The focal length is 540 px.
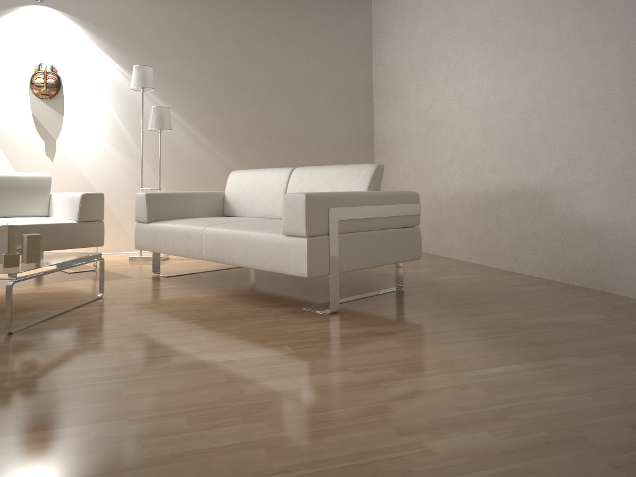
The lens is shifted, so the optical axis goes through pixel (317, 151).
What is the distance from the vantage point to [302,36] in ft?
19.0

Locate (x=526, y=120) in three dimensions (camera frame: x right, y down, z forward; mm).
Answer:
(1417, -212, 3686)

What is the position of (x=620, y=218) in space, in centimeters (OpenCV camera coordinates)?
(165, 37, 298)

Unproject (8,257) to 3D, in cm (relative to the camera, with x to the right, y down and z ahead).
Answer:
(-142, 49, 249)

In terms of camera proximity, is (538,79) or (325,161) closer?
(538,79)

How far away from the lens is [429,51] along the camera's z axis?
4908 millimetres

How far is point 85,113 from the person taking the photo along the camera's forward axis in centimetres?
506

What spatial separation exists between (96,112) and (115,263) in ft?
4.97

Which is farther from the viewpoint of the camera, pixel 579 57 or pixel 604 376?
pixel 579 57

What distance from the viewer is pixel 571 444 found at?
1272 mm

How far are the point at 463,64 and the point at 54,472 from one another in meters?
3.93

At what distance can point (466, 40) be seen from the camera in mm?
4361

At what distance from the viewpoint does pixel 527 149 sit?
368 cm

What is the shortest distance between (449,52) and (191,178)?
270 cm

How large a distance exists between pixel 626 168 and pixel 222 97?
3715mm

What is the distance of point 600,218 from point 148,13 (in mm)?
4297

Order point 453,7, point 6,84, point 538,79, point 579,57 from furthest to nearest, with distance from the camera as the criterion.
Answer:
point 6,84, point 453,7, point 538,79, point 579,57

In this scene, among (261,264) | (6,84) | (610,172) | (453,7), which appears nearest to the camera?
(261,264)

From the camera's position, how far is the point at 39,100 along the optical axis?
4940 mm

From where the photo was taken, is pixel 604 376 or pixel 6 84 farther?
pixel 6 84

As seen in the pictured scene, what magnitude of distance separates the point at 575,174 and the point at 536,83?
0.68 m

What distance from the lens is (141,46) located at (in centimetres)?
526

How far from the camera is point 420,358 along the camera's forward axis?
1.92 meters
